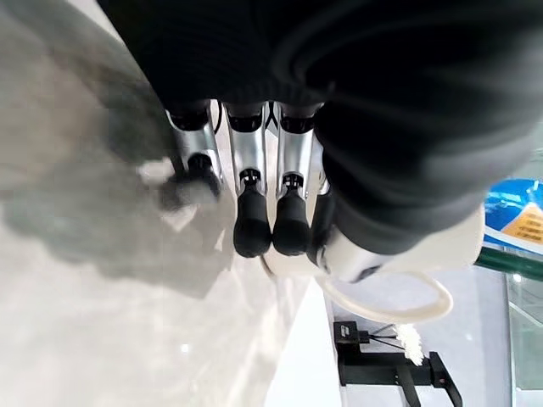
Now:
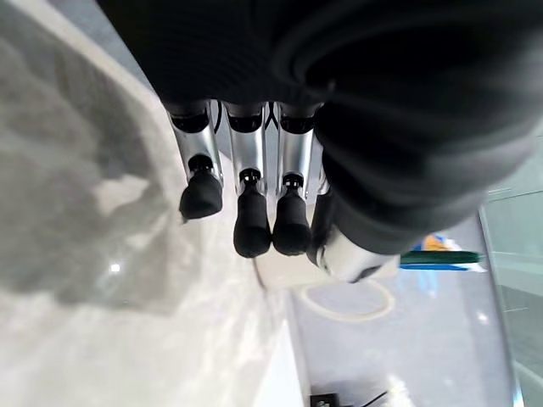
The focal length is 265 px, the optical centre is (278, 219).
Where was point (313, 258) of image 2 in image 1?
on the gripper
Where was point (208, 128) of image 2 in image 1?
on the gripper
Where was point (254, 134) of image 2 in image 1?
on the gripper
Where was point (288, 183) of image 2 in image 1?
on the gripper
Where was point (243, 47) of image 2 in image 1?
on the gripper
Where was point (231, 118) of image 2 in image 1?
on the gripper
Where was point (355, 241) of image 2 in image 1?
on the gripper
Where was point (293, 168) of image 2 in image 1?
on the gripper
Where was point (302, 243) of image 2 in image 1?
on the gripper
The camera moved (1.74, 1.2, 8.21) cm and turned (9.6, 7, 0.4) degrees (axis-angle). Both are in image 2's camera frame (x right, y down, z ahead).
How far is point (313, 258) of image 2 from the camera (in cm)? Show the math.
Same point in image 1: it moves with the camera, so can't triangulate
Depth by eye ≈ 12.2 cm
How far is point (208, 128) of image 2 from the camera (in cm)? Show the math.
Same point in image 1: it moves with the camera, so can't triangulate
Depth by eye ≈ 11.9 cm
